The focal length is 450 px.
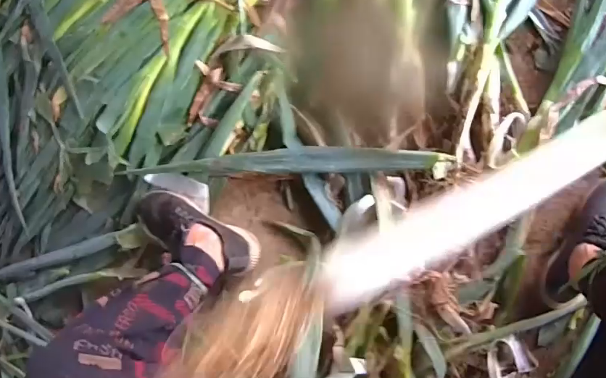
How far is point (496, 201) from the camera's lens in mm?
246

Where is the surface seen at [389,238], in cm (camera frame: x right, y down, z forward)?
(4.9, 2.8, 25.0)

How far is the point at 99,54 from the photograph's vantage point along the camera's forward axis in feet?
2.418

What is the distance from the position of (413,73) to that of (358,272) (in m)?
0.570

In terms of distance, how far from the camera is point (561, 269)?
1.994ft

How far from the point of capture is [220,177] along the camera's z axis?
82.1 centimetres

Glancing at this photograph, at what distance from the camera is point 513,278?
0.670m

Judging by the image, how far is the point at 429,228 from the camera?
0.247 metres

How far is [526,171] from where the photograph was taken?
0.248 metres

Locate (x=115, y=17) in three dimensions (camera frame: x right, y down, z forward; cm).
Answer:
(-34.6, -32.1, 73.3)

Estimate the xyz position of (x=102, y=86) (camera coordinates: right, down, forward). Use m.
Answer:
(-0.369, -0.191, 0.751)

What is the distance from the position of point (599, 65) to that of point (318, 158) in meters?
0.553

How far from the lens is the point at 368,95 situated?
0.762m

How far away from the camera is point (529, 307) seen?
2.154 ft
